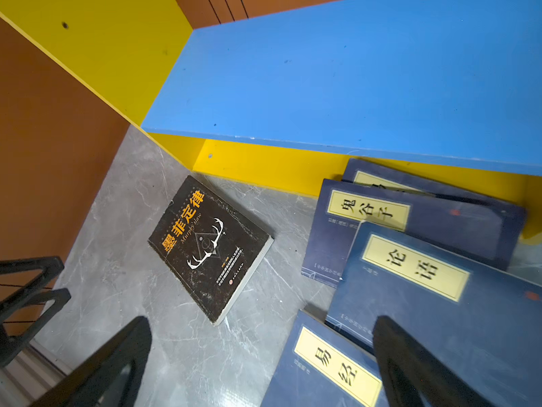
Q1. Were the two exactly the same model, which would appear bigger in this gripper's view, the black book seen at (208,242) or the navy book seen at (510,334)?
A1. the navy book

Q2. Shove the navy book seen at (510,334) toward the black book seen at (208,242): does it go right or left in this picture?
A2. left

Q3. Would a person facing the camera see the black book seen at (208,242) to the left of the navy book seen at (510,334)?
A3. no

